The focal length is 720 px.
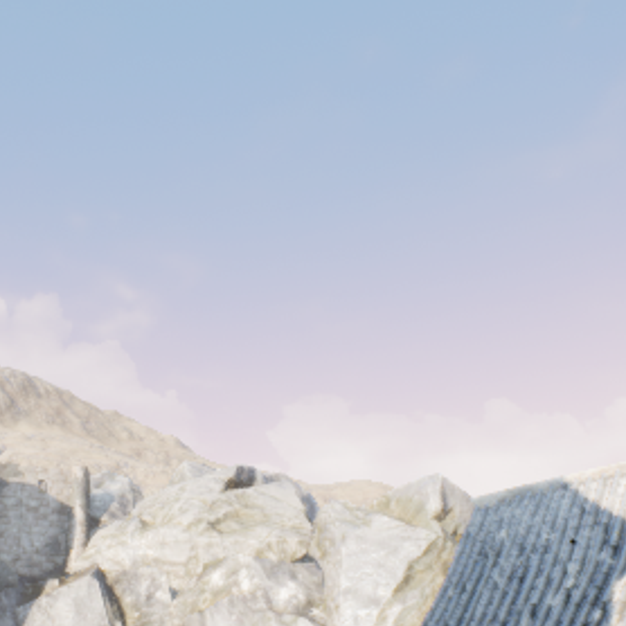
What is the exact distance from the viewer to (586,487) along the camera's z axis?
9899mm

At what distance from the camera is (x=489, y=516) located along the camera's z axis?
35.6 feet

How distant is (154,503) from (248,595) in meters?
10.4

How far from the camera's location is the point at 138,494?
41.5 m

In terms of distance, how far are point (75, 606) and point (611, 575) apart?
3142cm

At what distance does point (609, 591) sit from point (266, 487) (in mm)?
35688

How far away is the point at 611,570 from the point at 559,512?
1428 millimetres

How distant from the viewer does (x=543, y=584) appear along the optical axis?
894 cm

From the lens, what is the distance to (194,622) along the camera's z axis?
32315 millimetres

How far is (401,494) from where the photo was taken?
120 ft

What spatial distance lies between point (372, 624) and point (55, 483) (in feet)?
62.8

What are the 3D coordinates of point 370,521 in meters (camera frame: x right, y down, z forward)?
(2.60, 10.15, 34.46)

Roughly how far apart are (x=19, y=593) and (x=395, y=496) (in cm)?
2011

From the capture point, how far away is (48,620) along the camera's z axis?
3270cm

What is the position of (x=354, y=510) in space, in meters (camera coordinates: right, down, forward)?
(1.98, 10.25, 36.71)

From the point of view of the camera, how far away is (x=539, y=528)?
989 centimetres

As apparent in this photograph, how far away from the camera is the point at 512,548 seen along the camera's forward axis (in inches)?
390

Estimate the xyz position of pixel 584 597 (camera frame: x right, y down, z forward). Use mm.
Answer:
(2984, 3266, 8413)

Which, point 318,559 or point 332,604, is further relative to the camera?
point 318,559
